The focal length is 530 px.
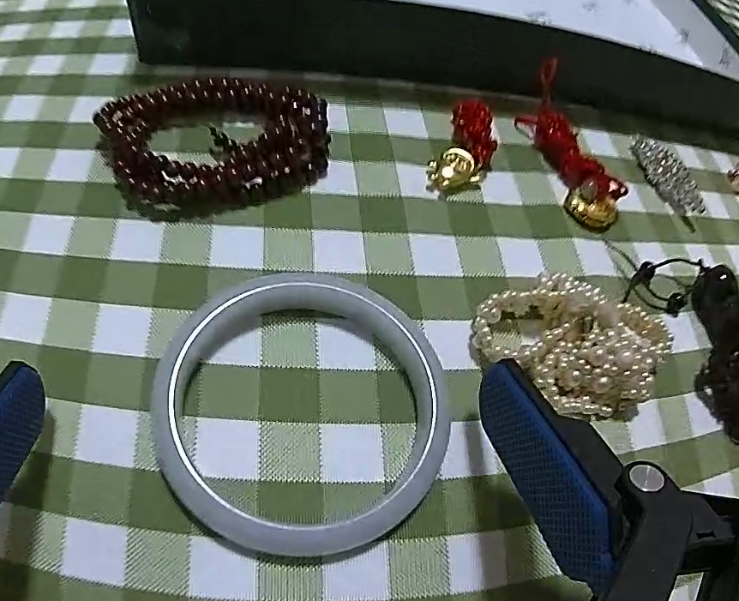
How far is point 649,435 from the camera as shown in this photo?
13.8cm

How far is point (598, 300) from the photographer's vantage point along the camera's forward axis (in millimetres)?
138

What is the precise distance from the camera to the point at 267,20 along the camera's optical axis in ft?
0.542

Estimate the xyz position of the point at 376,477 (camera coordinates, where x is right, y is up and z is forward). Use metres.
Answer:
(0.003, -0.042, 0.120)

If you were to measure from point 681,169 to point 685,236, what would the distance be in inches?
1.17

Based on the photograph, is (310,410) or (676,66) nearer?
(310,410)

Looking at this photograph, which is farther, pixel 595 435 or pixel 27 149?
pixel 27 149

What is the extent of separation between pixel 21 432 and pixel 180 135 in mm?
111

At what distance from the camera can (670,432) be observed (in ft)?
0.457

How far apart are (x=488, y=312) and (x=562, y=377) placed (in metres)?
0.028

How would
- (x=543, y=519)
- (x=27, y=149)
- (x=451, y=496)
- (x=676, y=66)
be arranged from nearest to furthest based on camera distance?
(x=543, y=519) < (x=451, y=496) < (x=27, y=149) < (x=676, y=66)

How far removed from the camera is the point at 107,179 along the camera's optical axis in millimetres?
148

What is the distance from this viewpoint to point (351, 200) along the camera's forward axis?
16.1cm

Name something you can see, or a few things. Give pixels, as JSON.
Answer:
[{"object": "pale jade bangle", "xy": [303, 410]}, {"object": "pearl bracelet", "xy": [573, 344]}, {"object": "dark red bead bracelet", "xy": [217, 151]}, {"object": "dark cord", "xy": [731, 361]}]

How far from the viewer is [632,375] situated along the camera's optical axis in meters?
0.131

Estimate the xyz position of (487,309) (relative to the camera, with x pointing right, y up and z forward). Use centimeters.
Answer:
(3.2, -0.3, 14.0)

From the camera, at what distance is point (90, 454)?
108mm
